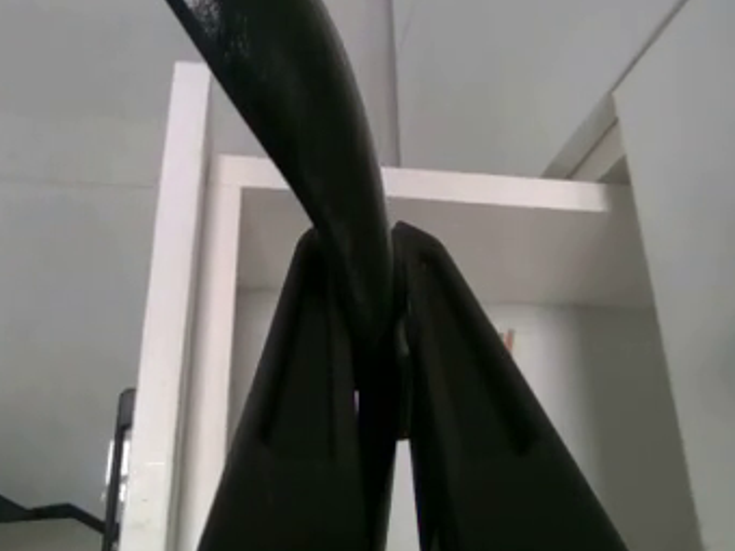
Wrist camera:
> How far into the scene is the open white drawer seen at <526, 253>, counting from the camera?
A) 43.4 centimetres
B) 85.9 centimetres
A)
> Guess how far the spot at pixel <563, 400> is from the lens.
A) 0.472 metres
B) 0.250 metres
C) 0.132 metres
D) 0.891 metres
A)
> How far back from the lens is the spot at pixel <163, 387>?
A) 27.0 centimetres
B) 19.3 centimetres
A)
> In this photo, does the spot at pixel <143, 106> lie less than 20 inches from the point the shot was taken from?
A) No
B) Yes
A)
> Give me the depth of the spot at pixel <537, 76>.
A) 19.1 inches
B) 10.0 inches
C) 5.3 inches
A)
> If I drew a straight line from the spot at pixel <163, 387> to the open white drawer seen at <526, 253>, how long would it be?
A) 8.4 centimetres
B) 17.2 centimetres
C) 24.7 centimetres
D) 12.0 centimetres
C)
